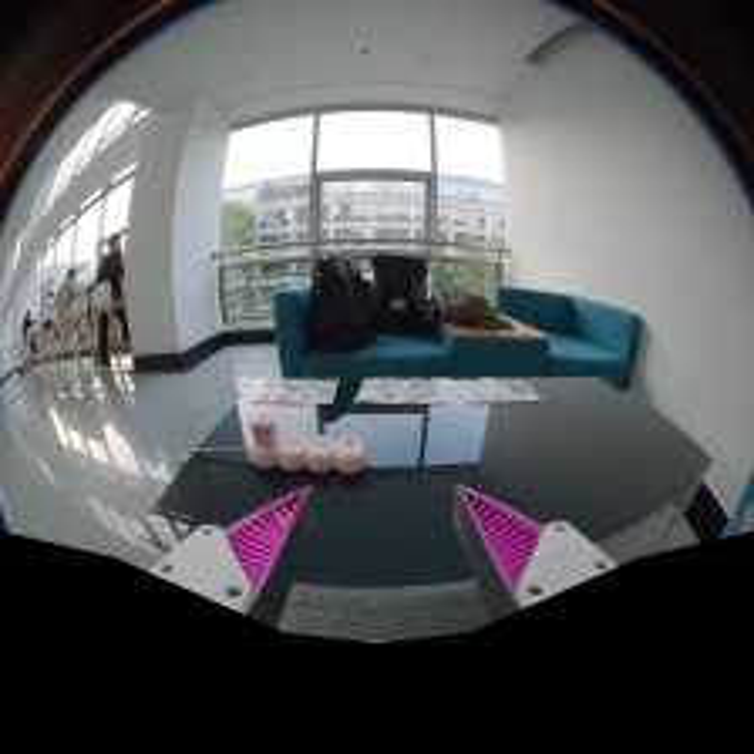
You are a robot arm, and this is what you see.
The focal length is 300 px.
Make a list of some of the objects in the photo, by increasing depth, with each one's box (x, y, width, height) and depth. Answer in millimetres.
- pink cylindrical container: [249, 444, 27, 24]; 439 mm
- pink cylindrical container: [306, 434, 31, 37]; 442 mm
- pink cylindrical container: [337, 434, 30, 41]; 444 mm
- pink cylindrical container: [249, 414, 30, 34]; 445 mm
- pink cylindrical container: [276, 434, 30, 37]; 447 mm
- printed paper sheet: [357, 377, 91, 27]; 739 mm
- printed paper sheet: [458, 377, 84, 27]; 755 mm
- black backpack: [310, 256, 64, 97]; 1090 mm
- wooden side table: [441, 316, 108, 61]; 1113 mm
- teal sofa: [273, 283, 181, 94]; 1131 mm
- brown bag: [424, 289, 88, 41]; 1189 mm
- teal sofa: [495, 286, 148, 104]; 1458 mm
- black backpack: [370, 252, 61, 81]; 1474 mm

